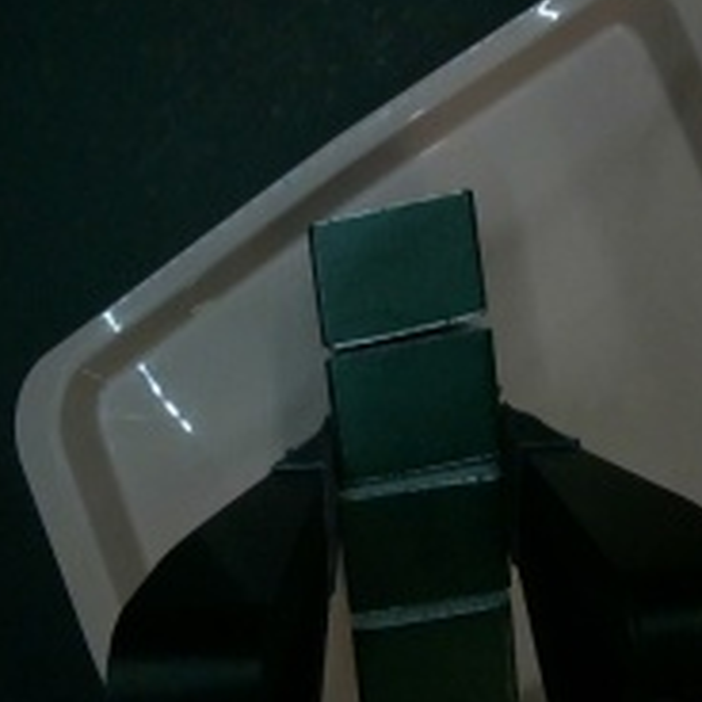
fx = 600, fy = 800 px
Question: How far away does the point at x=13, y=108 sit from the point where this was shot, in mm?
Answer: 181mm

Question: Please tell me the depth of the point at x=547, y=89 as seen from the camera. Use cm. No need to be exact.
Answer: 17cm

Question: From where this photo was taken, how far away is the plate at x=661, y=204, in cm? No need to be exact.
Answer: 17cm

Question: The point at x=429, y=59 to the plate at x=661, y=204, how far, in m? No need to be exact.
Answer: 0.07m

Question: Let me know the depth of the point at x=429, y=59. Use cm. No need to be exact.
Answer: 17cm

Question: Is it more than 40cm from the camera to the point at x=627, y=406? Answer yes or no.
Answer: no

